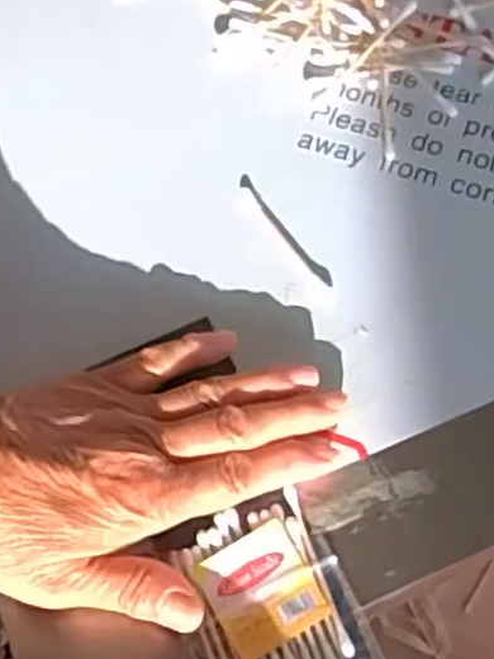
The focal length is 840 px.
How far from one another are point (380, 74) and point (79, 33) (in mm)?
171

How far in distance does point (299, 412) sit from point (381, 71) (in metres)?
0.20

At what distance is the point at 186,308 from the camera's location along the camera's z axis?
0.39 meters

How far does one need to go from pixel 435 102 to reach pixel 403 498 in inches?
8.25

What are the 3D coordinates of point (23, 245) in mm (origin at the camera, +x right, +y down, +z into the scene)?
(-104, -38, 410)

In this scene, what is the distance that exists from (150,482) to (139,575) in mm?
35

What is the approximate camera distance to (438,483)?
340mm

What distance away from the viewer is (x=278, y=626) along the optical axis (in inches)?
12.32

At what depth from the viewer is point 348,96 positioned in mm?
438

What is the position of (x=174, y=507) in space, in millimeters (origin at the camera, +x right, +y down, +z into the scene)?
(-28, 68, 317)

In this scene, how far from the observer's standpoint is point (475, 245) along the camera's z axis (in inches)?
15.61

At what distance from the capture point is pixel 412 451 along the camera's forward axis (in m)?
0.35

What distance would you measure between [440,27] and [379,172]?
99mm

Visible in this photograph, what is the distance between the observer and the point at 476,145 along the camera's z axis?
1.382ft

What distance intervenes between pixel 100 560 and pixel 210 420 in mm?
69

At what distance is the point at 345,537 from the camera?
0.33 meters

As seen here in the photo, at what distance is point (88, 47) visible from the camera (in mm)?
480

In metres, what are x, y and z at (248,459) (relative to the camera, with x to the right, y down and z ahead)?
(0.001, 0.052, 0.332)
